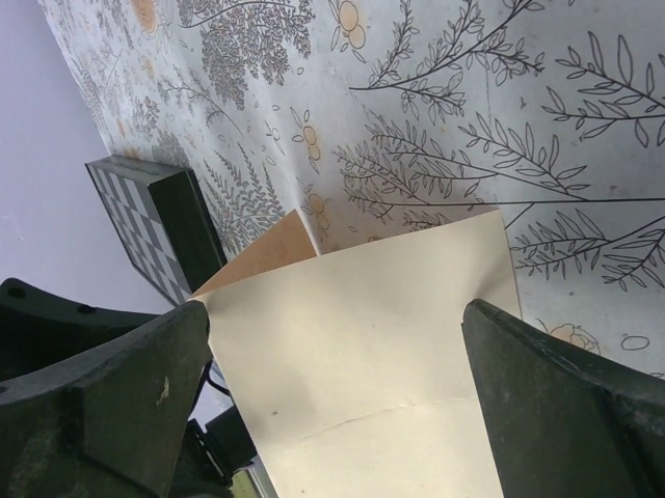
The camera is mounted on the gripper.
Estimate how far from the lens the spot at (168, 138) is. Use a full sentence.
The z-distance from the camera to the spot at (168, 138) is 380 mm.
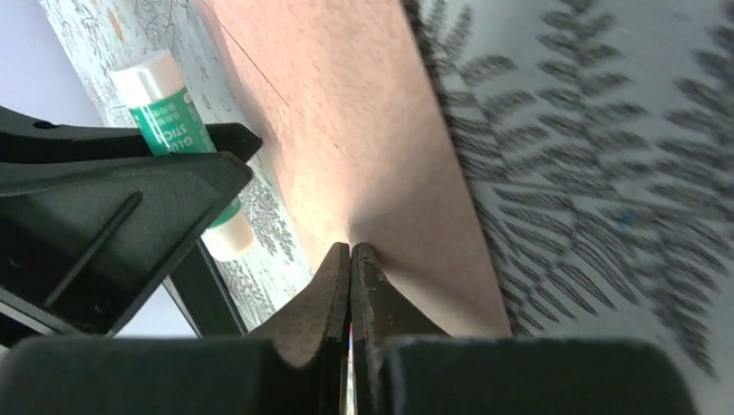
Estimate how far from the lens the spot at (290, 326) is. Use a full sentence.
The z-distance from the camera to the spot at (290, 326) is 82 mm.
